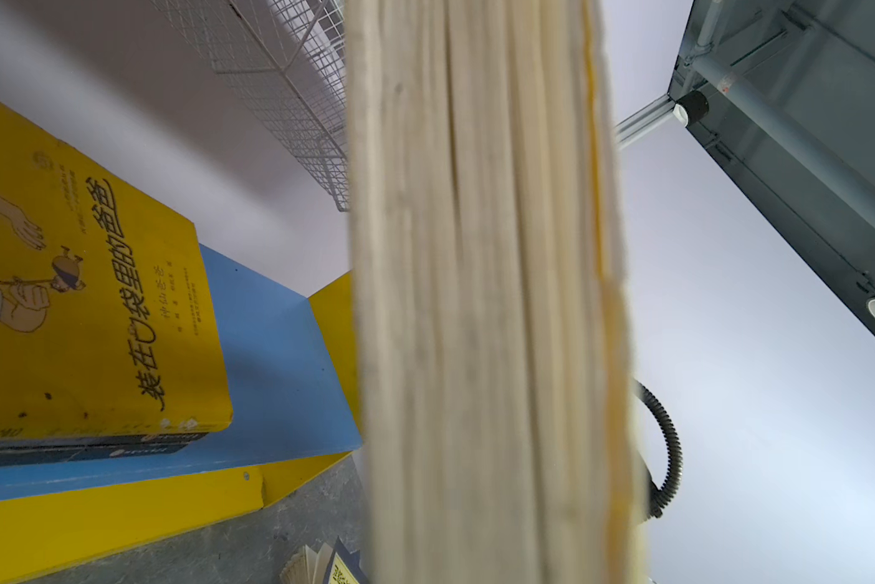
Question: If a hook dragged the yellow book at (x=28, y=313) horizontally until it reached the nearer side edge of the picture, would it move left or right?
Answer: left

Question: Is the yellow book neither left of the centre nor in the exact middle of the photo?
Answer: no

